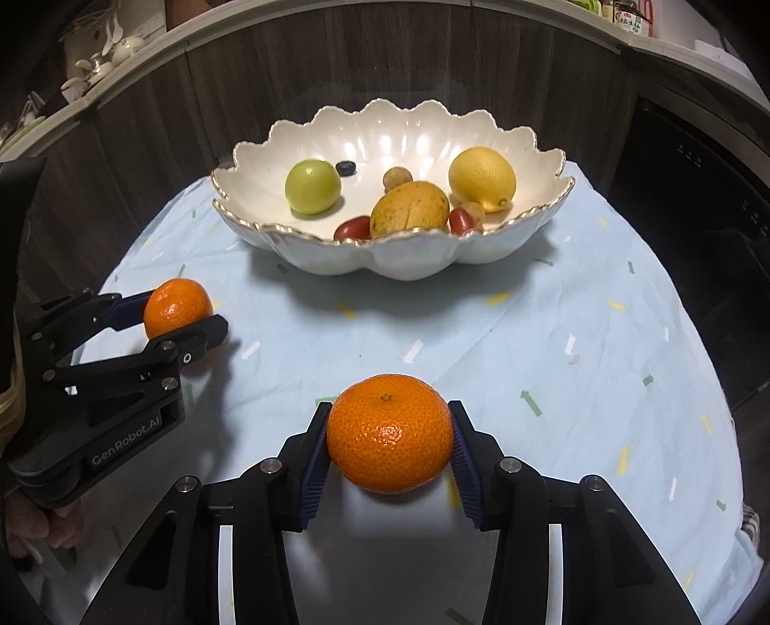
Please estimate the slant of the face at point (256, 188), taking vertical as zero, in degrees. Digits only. 35
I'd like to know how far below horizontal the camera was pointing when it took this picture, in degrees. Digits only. 51
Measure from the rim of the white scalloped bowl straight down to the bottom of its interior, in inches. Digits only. 2.4
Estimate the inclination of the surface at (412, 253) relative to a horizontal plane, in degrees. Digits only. 68
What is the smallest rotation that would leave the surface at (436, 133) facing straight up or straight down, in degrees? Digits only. 49
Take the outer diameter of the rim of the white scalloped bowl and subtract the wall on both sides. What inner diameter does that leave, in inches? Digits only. 10.8
